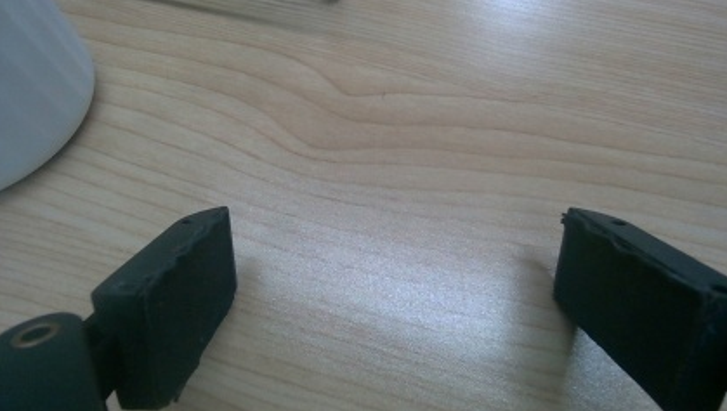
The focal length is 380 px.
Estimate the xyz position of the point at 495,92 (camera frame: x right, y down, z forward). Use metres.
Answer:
(0.047, -0.040, 0.133)

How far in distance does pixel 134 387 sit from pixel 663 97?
0.173m

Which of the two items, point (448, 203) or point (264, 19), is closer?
point (448, 203)

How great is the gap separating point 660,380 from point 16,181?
0.163m

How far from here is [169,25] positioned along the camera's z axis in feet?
0.493

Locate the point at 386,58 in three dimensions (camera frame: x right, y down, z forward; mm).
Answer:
(8, -55, 141)

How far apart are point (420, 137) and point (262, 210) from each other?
0.056m

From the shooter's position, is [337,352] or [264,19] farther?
[264,19]

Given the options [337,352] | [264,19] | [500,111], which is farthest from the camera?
[264,19]

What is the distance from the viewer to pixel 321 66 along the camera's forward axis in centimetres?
13.9

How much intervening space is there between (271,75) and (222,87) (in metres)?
0.018

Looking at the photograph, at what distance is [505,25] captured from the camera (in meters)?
0.150

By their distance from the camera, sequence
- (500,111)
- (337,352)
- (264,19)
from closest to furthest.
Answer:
(337,352) < (500,111) < (264,19)

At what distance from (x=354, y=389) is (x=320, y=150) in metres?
0.070

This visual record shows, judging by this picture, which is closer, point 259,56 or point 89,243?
point 89,243

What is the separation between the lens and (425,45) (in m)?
0.145

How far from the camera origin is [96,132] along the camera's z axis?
0.125m

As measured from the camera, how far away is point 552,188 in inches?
4.54

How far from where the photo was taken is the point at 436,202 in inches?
4.44

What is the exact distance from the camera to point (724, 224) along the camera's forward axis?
4.32 inches

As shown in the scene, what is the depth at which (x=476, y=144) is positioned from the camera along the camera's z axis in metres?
0.123

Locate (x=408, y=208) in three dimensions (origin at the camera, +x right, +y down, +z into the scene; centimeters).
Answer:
(1.3, 0.1, 11.2)
